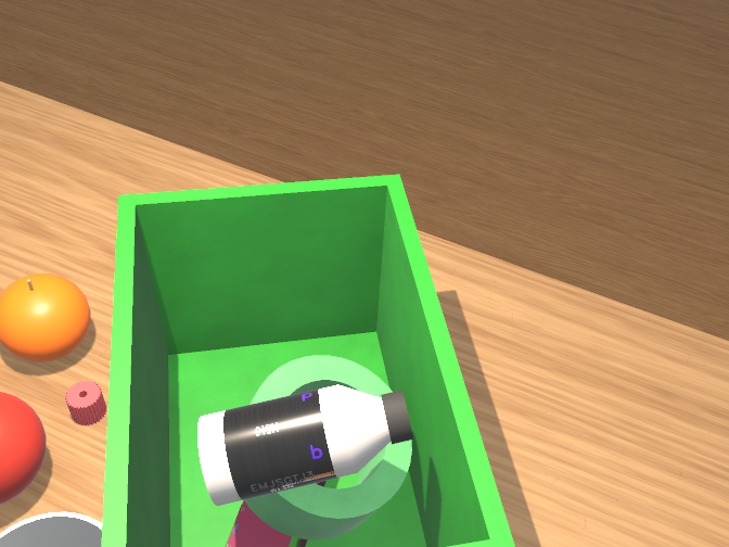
For the gear located at (86,403) and the bottle located at (296,441), whose distance to the camera is larger? The gear.
If you stretched a string from the spot at pixel (234,516) straight to the spot at pixel (275,532), how long would it be? Roughly 0.059 meters.
Where along the depth axis is the spot at pixel (174,242), counting from the camera? Roughly 0.603 meters.
How far from the camera would you say the spot at pixel (78,532) is? Roughly 0.523 meters.
Which of the spot at pixel (232,55) and the spot at pixel (275,532) is the camera farther from? The spot at pixel (232,55).
Compute the norm of the vector from the gear located at (86,403) to the bottle located at (296,441). Roughly 0.242 meters.
Does the spot at pixel (161,455) fall at a range of less than 0.3 meters from the camera? (Y/N) N.
